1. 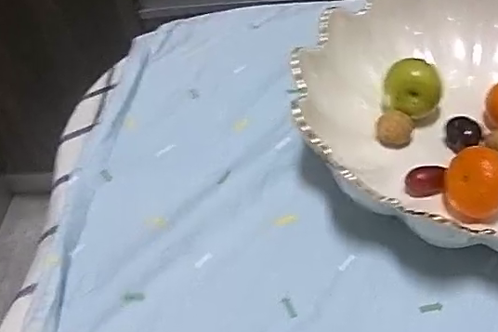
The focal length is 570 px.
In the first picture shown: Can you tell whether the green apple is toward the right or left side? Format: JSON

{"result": "right"}

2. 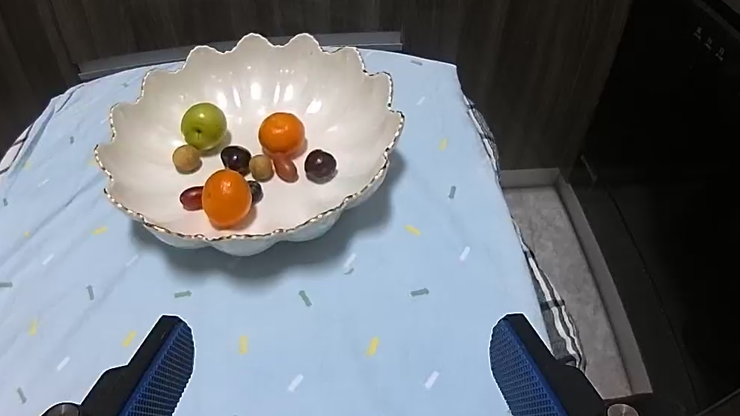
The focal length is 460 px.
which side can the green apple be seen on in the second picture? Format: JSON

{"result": "left"}

